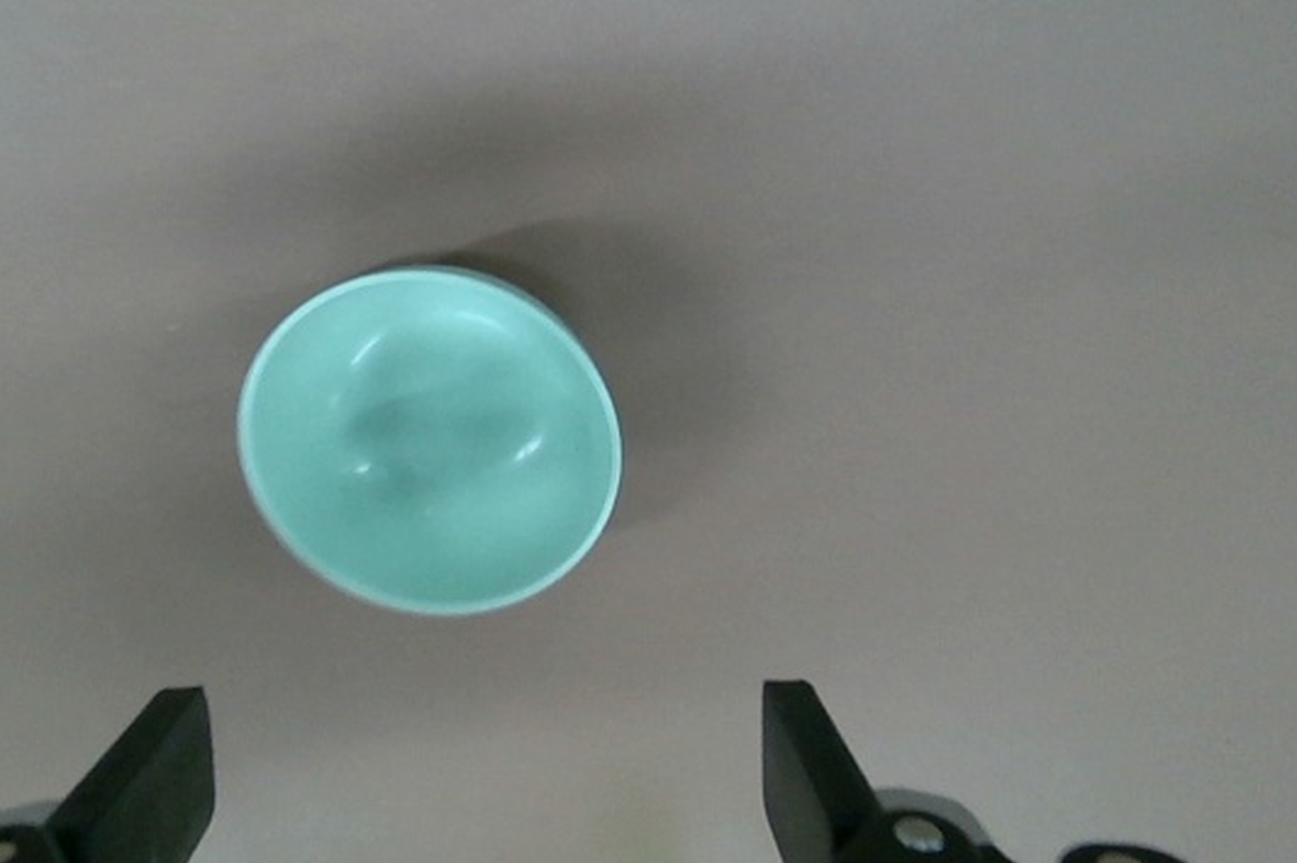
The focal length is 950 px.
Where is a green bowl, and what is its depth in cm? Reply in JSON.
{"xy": [432, 427], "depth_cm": 37.7}
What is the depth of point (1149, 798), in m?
0.431
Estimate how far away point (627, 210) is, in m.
0.345
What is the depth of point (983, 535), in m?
0.386
